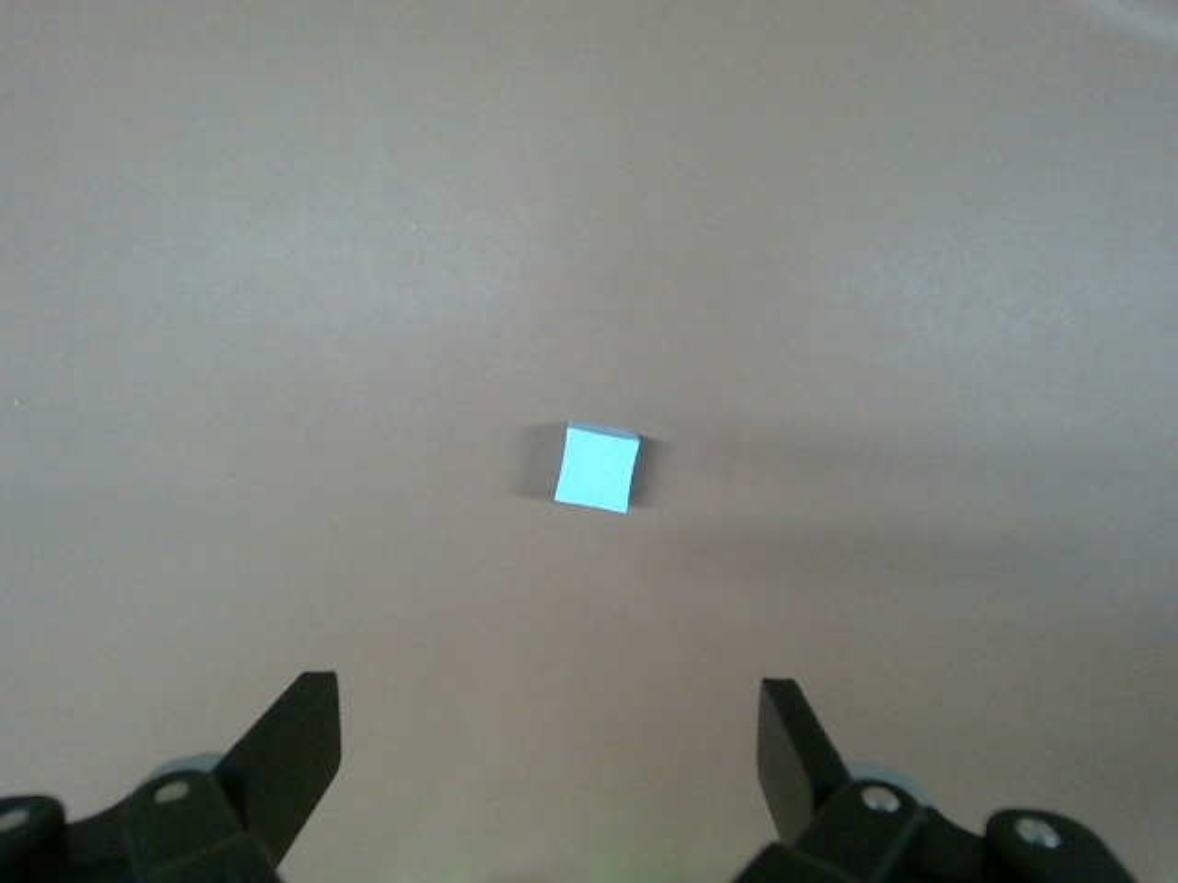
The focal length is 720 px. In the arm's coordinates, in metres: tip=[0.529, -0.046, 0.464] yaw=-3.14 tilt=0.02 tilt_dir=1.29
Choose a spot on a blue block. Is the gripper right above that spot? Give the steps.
Blue block: at (600, 470)
Where the gripper would land: (585, 472)
Error right in the picture: about 0.012 m
Error up in the picture: about 0.002 m
Picture right, in the arm's axes = (cos(yaw), sin(yaw)) = (cos(-3.14), sin(-3.14)) = (-1.000, -0.002)
Picture up, in the arm's axes = (-sin(yaw), cos(yaw)) = (0.002, -1.000)
Move = error right * picture right + error up * picture up = 0.012 * (-1.000, -0.002) + 0.002 * (0.002, -1.000) = (-0.012, -0.002) m
Goal = tip + move = (0.529, -0.046) + (-0.012, -0.002) = (0.517, -0.048) m
Distance to move = sqrt((-0.012)^2 + (-0.002)^2) = 0.012 m
Lined up (within 0.02 m)? 0.012 < 0.02, so yes
